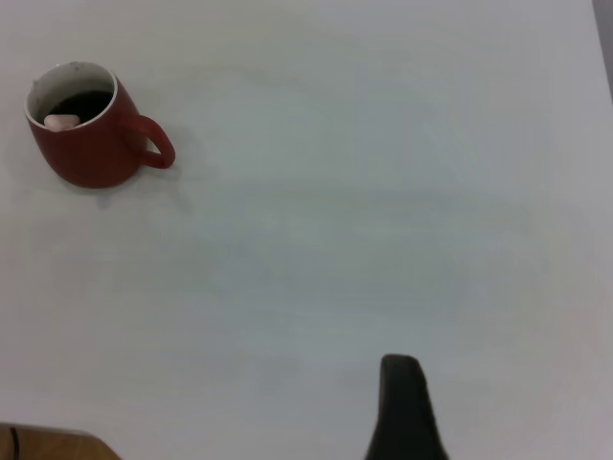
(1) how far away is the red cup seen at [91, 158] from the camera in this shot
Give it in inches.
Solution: 20.7 in
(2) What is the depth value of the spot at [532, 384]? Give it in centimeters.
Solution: 48.0 cm
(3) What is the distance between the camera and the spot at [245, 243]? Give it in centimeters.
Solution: 54.3 cm
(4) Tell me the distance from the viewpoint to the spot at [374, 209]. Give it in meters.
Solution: 0.561 m
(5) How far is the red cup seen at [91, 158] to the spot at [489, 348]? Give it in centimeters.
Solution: 38.5 cm
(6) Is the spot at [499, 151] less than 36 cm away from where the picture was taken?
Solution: no
